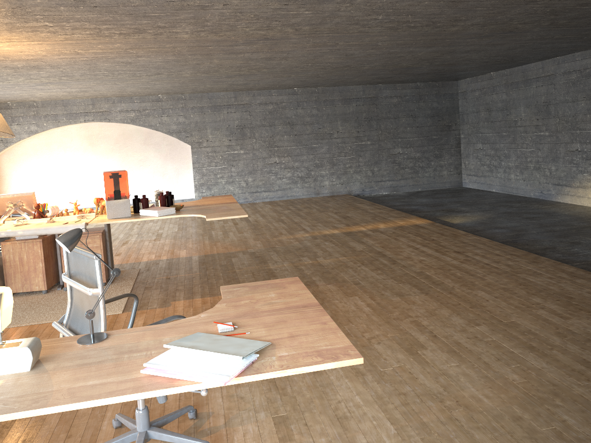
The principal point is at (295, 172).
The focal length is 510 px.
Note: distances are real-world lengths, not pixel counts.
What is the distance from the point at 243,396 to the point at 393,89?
10124 millimetres

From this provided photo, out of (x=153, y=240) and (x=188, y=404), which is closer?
(x=188, y=404)

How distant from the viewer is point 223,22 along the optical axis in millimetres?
4700

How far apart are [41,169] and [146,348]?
10.5 m

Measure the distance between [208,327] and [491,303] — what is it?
288 centimetres

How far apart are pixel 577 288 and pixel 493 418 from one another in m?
2.29

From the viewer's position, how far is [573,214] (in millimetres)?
7928

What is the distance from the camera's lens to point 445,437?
2.33 meters

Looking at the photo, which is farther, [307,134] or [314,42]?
[307,134]

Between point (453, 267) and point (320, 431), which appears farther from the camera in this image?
point (453, 267)

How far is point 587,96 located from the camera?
8.44 metres

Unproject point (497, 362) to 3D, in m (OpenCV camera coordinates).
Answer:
(1.20, 1.13, 3.03)

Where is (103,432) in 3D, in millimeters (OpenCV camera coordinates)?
(-964, 1309, 2560)

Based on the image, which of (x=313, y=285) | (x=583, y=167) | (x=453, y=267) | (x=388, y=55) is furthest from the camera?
(x=583, y=167)

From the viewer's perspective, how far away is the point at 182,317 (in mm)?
2170

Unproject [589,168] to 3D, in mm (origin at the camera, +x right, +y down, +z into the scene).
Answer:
(4913, -55, 8512)

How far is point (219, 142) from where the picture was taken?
37.2 feet

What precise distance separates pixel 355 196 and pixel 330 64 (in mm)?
4055

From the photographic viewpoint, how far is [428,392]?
8.97ft

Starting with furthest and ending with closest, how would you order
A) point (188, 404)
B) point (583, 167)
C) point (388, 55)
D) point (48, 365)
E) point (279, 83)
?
point (279, 83), point (583, 167), point (388, 55), point (188, 404), point (48, 365)

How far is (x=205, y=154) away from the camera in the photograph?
11271mm

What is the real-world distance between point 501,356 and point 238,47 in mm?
4337

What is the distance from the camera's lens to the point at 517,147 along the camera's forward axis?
10.3 meters
